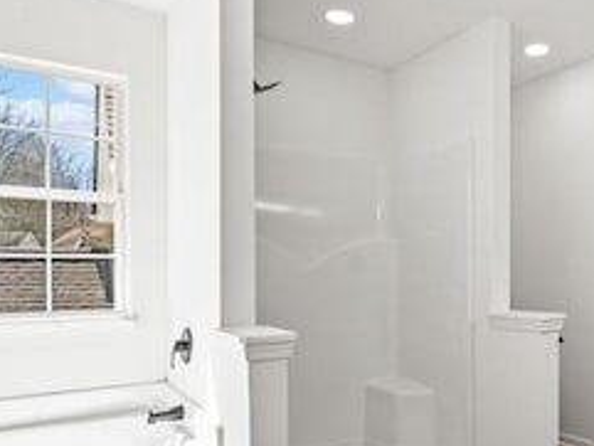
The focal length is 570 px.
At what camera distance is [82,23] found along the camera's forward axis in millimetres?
3243

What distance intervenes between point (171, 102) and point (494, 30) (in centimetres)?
168

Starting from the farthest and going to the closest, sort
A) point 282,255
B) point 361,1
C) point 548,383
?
point 282,255, point 361,1, point 548,383

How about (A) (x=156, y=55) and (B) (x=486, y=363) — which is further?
(A) (x=156, y=55)

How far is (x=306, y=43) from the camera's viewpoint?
350cm

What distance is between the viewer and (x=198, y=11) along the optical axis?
259 centimetres

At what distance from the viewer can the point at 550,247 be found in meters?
3.42

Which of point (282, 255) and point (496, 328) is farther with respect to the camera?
point (282, 255)

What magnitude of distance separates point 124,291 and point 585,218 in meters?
2.60

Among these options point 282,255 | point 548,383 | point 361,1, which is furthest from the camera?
point 282,255

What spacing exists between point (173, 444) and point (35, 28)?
2003 mm

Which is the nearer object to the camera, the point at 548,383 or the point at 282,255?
the point at 548,383

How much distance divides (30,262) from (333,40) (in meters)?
1.90

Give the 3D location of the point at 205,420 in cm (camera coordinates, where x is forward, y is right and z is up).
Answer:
(236, -31, -78)

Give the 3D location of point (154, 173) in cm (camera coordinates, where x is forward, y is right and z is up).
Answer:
(329, -64, 23)

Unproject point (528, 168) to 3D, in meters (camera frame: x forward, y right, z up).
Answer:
(3.66, 1.60, 0.38)

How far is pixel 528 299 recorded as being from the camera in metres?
3.59

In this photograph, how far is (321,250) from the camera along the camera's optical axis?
354cm

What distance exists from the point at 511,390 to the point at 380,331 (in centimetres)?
117

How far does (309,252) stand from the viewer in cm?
352

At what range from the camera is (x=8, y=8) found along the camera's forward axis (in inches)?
123

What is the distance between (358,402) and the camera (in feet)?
11.4

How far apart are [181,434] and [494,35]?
2.40 m
